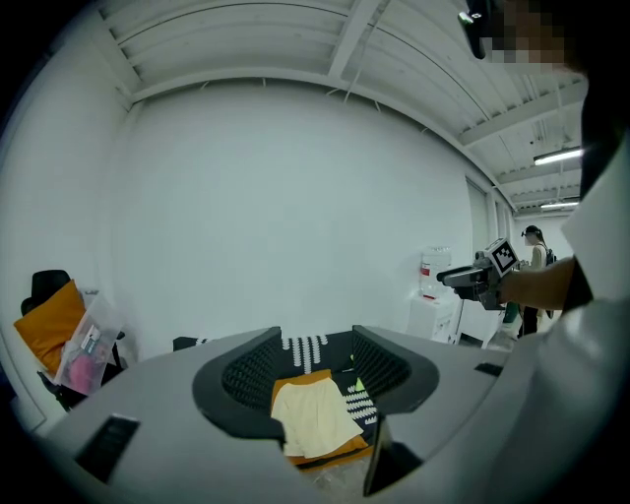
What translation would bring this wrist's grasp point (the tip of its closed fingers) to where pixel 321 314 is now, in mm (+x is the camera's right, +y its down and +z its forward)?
(33, 390, 906)

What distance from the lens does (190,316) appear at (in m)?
0.80

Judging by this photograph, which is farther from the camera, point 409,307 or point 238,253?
point 409,307

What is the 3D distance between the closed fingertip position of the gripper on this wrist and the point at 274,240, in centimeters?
89.4

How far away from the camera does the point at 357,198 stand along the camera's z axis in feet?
3.59

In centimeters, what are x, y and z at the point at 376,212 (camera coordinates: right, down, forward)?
(49.2, -32.8, 113.1)

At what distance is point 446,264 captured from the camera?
100.5 cm

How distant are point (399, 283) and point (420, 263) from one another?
0.34 m

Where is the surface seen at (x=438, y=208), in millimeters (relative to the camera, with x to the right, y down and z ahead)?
(1374, -498, 1349)

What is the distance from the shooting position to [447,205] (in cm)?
140.5

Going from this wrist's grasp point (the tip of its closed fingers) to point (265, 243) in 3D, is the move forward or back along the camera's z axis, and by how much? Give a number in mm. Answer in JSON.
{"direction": "forward", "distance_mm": 825}

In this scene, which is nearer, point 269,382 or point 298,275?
point 269,382

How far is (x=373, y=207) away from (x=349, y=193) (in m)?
0.23

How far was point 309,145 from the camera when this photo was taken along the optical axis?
3.305 ft

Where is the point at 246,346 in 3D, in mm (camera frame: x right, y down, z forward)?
(-43, 59, 79)

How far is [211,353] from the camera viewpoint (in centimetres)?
6.3

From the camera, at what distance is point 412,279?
121.9 centimetres

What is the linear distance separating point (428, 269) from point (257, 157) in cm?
167.1

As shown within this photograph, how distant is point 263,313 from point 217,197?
843mm

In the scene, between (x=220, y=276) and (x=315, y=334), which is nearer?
(x=220, y=276)

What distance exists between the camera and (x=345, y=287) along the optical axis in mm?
1059

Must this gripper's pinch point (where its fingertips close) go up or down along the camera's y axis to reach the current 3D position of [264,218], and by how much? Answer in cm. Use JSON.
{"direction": "up", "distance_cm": 28.2}

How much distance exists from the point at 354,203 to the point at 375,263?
495mm

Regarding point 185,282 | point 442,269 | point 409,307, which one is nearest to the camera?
point 185,282

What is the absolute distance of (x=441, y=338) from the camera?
99.0cm

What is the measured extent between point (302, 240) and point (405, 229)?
0.92m

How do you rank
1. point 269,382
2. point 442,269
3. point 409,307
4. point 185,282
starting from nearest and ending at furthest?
point 269,382 < point 185,282 < point 442,269 < point 409,307
